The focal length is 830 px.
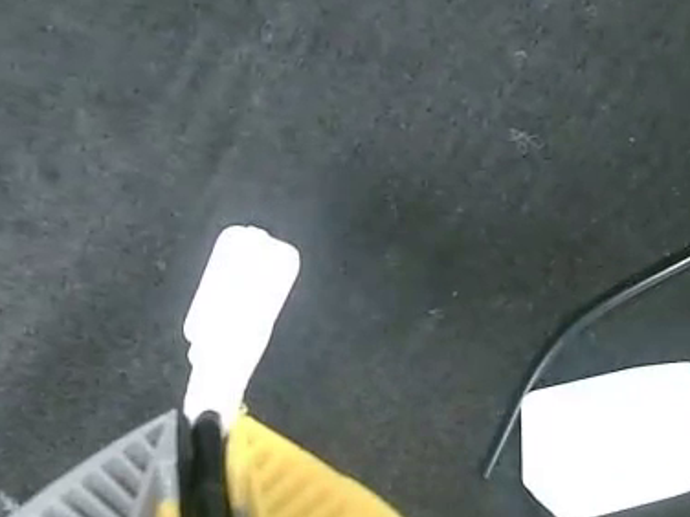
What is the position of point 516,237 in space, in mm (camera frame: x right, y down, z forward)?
(41, -5, 210)

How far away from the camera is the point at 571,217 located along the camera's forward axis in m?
0.211

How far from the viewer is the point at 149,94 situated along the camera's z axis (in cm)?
18.6

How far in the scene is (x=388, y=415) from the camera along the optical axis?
218mm

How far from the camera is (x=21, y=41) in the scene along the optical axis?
0.586ft

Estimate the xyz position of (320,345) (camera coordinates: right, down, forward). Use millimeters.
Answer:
(-6, 22, 210)

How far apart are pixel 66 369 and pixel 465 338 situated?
0.100 metres

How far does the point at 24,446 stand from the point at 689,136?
0.584 feet

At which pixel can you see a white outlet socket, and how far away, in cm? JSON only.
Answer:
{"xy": [630, 442], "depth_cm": 23.2}

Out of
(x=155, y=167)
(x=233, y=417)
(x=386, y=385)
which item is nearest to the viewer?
(x=233, y=417)

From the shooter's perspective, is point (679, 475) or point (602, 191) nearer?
point (602, 191)

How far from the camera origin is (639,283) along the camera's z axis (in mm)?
218

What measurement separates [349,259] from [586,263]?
2.31 inches

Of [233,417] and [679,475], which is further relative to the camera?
[679,475]

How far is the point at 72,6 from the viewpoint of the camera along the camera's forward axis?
17.9 centimetres

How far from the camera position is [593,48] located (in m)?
0.200

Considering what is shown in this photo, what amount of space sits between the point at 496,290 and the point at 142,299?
88 mm

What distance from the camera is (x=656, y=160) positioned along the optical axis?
210 mm
